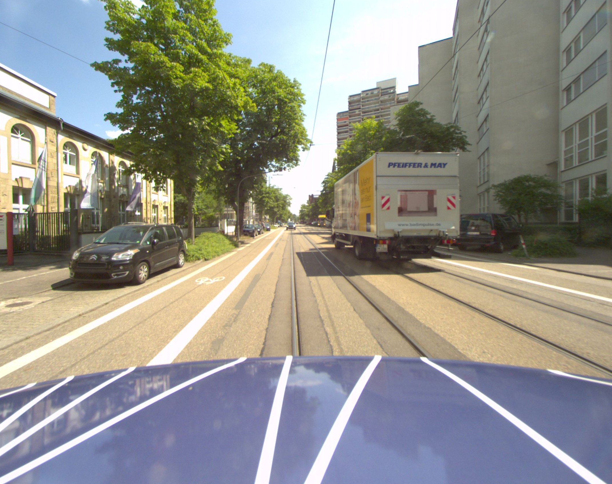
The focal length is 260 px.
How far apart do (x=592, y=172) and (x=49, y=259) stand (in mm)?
28904

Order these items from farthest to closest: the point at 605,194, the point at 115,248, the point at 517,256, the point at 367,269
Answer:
the point at 605,194 → the point at 517,256 → the point at 367,269 → the point at 115,248

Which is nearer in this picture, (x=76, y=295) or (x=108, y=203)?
(x=76, y=295)

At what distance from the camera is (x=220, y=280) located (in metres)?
7.91

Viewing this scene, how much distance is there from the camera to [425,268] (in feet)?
23.2

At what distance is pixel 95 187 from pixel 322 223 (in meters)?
67.4

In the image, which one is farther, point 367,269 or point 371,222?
point 367,269

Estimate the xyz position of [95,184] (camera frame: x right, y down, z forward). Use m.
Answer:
(-11.80, -3.19, 13.65)

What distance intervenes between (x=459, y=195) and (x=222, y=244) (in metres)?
12.7

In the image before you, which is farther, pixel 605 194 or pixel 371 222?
pixel 605 194

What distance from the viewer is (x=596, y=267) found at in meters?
9.59

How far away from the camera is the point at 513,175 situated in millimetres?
22517

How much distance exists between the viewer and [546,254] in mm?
11668

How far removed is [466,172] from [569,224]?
1869 centimetres

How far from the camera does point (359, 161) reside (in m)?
39.8

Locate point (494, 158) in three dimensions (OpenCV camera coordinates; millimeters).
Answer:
(15818, -7127, 22891)

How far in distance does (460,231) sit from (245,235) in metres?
21.1

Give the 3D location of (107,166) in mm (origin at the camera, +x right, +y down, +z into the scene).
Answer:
(-16156, -6088, 19826)

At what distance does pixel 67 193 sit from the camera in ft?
53.2

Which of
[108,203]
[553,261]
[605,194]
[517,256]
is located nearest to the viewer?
[553,261]

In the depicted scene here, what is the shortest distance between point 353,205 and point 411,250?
12.8 ft

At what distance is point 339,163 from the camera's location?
121 ft

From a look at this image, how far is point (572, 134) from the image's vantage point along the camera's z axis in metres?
20.9
